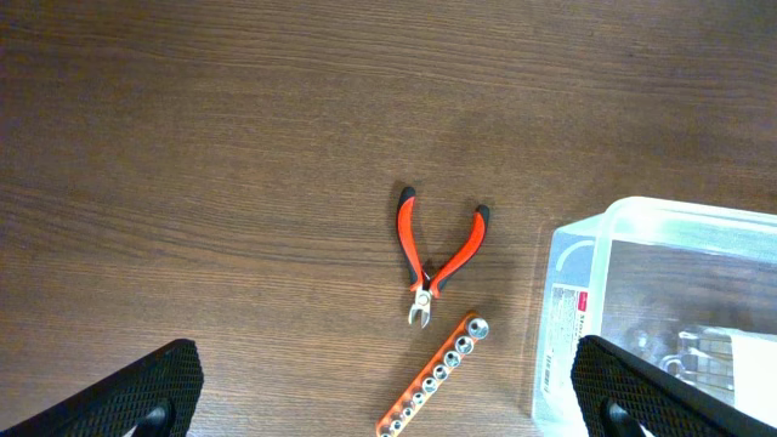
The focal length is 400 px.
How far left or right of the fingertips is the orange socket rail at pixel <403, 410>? right 11 millimetres
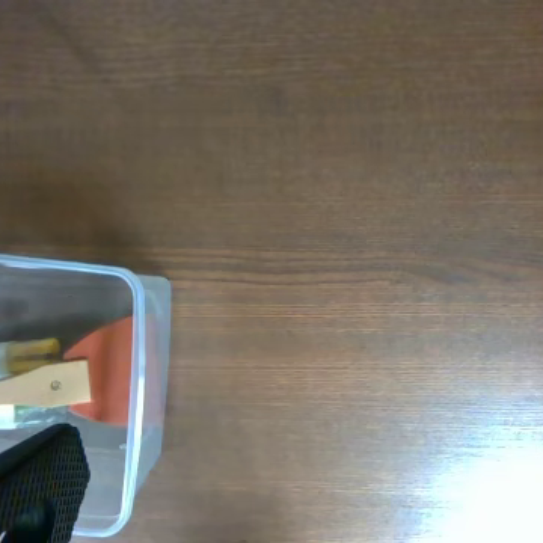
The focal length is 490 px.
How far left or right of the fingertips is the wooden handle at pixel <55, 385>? left 210 millimetres
